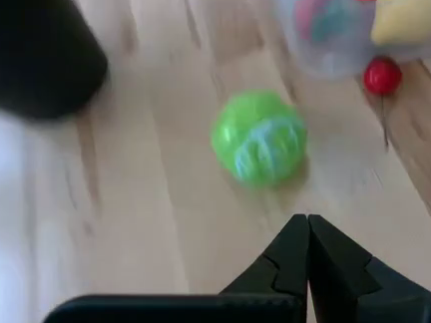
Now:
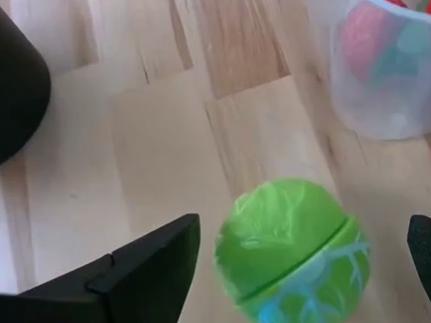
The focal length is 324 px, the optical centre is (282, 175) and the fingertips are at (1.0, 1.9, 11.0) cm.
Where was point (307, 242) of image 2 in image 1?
[262, 114]
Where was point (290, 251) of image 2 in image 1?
[253, 116]
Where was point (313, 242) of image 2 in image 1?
[265, 114]
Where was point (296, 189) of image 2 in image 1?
[259, 95]
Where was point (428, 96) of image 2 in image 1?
[348, 45]
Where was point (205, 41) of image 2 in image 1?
[210, 32]
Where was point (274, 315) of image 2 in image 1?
[244, 154]
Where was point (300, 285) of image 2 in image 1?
[258, 134]
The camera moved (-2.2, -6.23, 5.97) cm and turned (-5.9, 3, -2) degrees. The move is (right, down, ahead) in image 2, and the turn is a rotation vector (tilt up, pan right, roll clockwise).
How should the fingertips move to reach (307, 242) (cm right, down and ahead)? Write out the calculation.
Match in image 1: (262, 114)
Lens distortion: small
Without the rotation = (262, 114) rotated by (5.9, -3, 2) degrees = (247, 77)
Shift in y = 77 - 242 = -165 px
Pixels from centre = 77 - 175 = -98 px
Depth = (focal length · move down - pixels from centre · move ahead) / shift = (324 · (-6.23) - (-98) · 5.97) / (-165) = (-2018.52 - (-585.06)) / (-165) = -1433.46 / (-165) = 8.7 cm
Right of the camera = (x - centre x) · depth / focal length = (307 - 282) · 8.7 / 324 = 0.7 cm
Down from the camera = (y - centre y) · depth / focal length = (242 - 175) · 8.7 / 324 = 1.8 cm
Offset = (right, down, depth) - fingertips = (0.7, 1.8, 8.7) - (1.0, 1.9, 11.0) = (-0.3, -0.1, -2.3) cm
If I closed now, would that point be between the fingertips? yes
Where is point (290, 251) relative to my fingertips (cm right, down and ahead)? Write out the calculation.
Match in image 1: (253, 116)
Lens distortion: small
Without the rotation = (253, 116) rotated by (5.9, -3, 2) degrees = (238, 79)
Shift in y = 79 - 251 = -172 px
Pixels from centre = 79 - 175 = -96 px
Depth = (focal length · move down - pixels from centre · move ahead) / shift = (324 · (-6.23) - (-96) · 5.97) / (-172) = (-2018.52 - (-573.12)) / (-172) = -1445.4 / (-172) = 8.4 cm
Right of the camera = (x - centre x) · depth / focal length = (290 - 282) · 8.4 / 324 = 0.2 cm
Down from the camera = (y - centre y) · depth / focal length = (251 - 175) · 8.4 / 324 = 2.0 cm
Offset = (right, down, depth) - fingertips = (0.2, 2.0, 8.4) - (1.0, 1.9, 11.0) = (-0.8, 0.1, -2.6) cm
If I closed now, would that point be between the fingertips? yes
